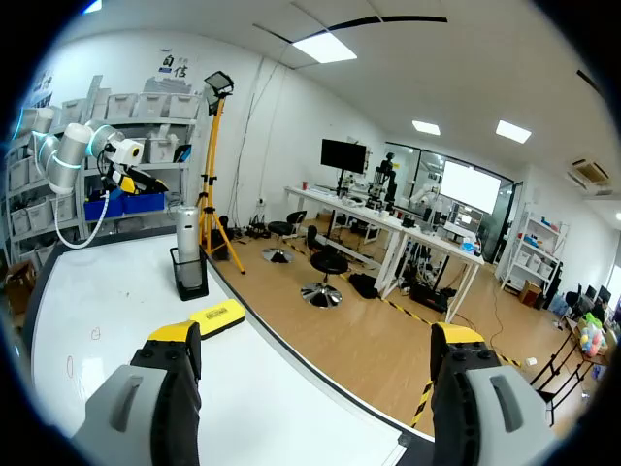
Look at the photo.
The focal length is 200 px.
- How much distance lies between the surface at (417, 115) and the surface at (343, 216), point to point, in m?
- It comes to 2.64 meters.
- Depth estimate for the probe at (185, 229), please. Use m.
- About 0.34 meters from the camera.
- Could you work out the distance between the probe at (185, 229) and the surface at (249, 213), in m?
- Around 2.68 meters, point to point.
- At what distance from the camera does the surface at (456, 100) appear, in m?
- About 2.00 meters.
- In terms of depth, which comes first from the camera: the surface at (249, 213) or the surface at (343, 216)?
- The surface at (249, 213), it seems.
